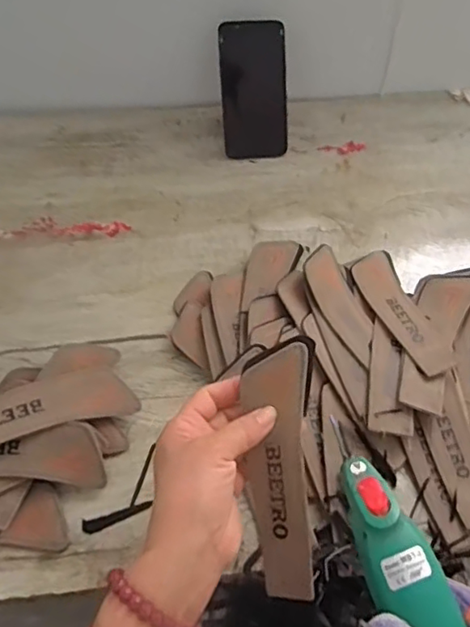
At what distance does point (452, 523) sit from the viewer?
1.572 feet

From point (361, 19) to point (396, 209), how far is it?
273mm

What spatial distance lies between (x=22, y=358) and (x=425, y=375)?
15.14 inches

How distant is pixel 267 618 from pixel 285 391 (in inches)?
7.36

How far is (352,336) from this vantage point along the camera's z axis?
55.5 centimetres

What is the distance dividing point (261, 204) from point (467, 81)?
0.396 metres

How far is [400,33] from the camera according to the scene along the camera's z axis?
2.403 feet

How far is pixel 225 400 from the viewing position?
0.433 m

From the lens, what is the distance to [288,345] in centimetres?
41.6

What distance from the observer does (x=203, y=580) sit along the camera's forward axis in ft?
1.170

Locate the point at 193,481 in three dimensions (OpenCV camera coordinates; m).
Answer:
(-0.024, 0.098, 0.362)

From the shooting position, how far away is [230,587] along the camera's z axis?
0.505m

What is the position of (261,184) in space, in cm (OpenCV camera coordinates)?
(3.5, -16.9, 72.3)

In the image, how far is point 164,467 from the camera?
378 millimetres

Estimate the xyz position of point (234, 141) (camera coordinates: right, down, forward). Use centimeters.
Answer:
(-0.1, -22.9, 73.6)

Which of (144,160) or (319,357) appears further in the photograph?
(144,160)

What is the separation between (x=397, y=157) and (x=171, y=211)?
0.313m

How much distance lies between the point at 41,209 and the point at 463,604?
0.584 m

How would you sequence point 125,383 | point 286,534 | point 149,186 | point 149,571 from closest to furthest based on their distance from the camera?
point 149,571 < point 286,534 < point 125,383 < point 149,186

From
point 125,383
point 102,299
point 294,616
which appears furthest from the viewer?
point 102,299

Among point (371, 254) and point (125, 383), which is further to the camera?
point (371, 254)

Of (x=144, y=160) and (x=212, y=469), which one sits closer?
(x=212, y=469)

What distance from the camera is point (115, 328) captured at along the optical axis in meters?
0.602
